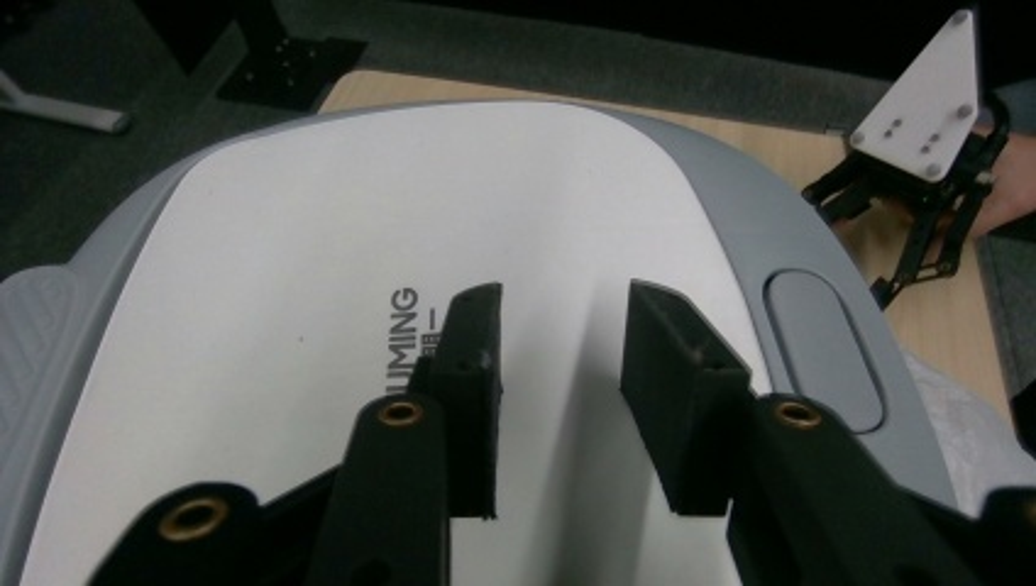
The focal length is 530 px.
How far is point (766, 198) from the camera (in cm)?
14.5
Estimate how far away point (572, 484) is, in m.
0.09
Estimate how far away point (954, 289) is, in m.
0.41
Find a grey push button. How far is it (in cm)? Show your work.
Pixel: (822, 350)
Endpoints: (788, 273), (853, 425)
Apparent span = √((853 - 788)² + (425 - 273)²) = 165 px
Physical span ≈ 3.8 cm
Distance = focal length × physical span / apparent span = 530 × 3.8 / 165 = 12.2 cm
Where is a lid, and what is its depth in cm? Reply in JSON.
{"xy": [267, 267], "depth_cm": 13.7}
